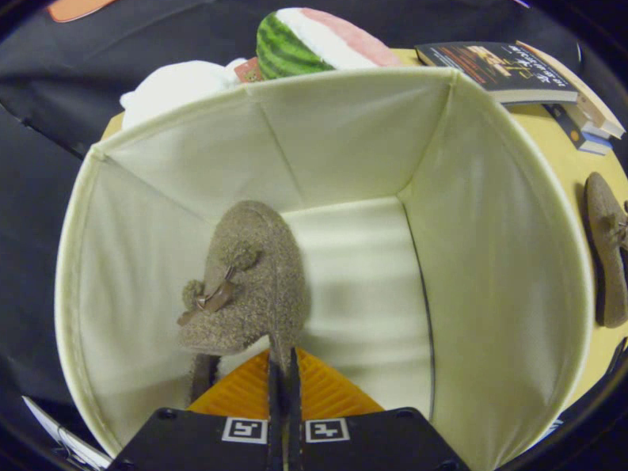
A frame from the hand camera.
The camera is separated from the spot at 198,176 by 160 millimeters.
The spot at 179,381 has a depth from the camera of 140 millimeters.
The Euclidean distance from the spot at 314,374 to the spot at 198,176 measures 158 millimeters.
Checking the spot at 155,336 against the spot at 150,377, the one with less depth is the spot at 150,377.
